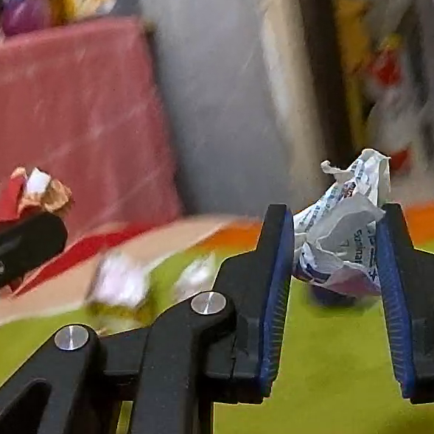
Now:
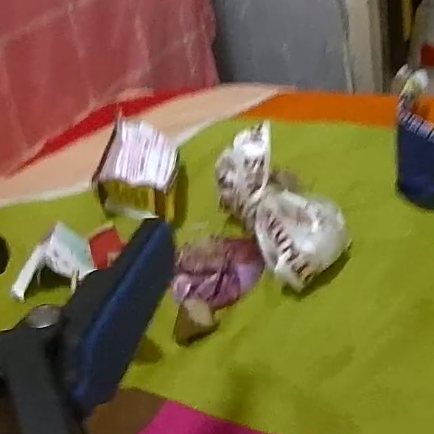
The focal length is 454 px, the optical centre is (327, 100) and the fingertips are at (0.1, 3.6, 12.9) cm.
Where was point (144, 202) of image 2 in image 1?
[126, 314]
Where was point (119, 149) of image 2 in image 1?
[105, 274]
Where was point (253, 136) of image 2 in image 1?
[201, 264]
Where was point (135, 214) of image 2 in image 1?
[119, 323]
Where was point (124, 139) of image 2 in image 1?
[109, 266]
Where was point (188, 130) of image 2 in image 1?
[155, 260]
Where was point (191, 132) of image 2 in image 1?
[157, 261]
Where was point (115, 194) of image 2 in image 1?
[104, 309]
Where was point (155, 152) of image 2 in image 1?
[133, 276]
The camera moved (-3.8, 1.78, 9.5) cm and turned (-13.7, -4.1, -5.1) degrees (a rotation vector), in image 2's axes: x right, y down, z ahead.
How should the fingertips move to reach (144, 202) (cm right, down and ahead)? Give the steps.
Same point in image 1: (126, 314)
Lens distortion: too large to triangulate
Depth ≈ 24.8 cm
Right of the camera ≈ -10.8 cm
Down from the camera ≈ 6.0 cm
From the fingertips = (right, down, depth) − fingertips = (-10.8, 6.0, 24.8) − (0.1, 3.6, 12.9) = (-10.9, 2.4, 11.9) cm
Between the fingers? no
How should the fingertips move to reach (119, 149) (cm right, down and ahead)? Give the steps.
Same point in image 1: (105, 274)
Lens distortion: too large to triangulate
Depth ≈ 26.3 cm
Right of the camera ≈ -13.1 cm
Down from the camera ≈ 3.1 cm
From the fingertips = (right, down, depth) − fingertips = (-13.1, 3.1, 26.3) − (0.1, 3.6, 12.9) = (-13.2, -0.5, 13.4) cm
Between the fingers? no
